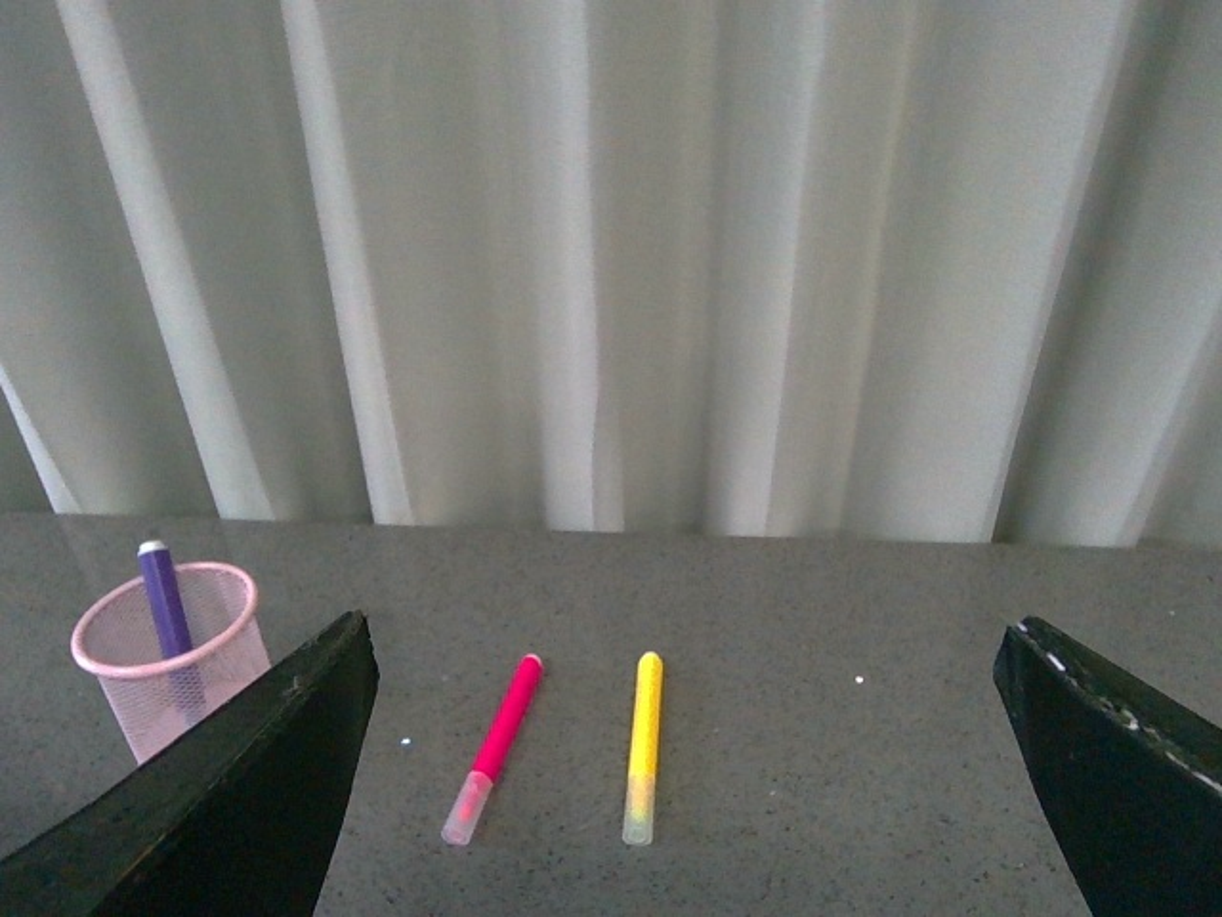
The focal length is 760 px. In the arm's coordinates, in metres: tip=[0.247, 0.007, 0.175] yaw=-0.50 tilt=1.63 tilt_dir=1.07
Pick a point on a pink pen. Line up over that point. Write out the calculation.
Pink pen: at (464, 816)
Spot straight below the gripper: below the image
Error right in the image ≈ -0.095 m
Error up in the image ≈ 0.194 m
Image right, in the arm's axes = (cos(yaw), sin(yaw)) = (cos(-0.50), sin(-0.50)) = (0.878, -0.479)
Image up, in the arm's axes = (-sin(yaw), cos(yaw)) = (0.479, 0.878)
Move = error right * image right + error up * image up = -0.095 * (0.878, -0.479) + 0.194 * (0.479, 0.878) = (0.010, 0.216) m
New position = tip + move = (0.247, 0.007) + (0.010, 0.216) = (0.257, 0.223) m
Length of the move = sqrt(0.010^2 + 0.216^2) = 0.216 m
Lined up before moving (within 0.02 m)? 0.216 >= 0.02, so no
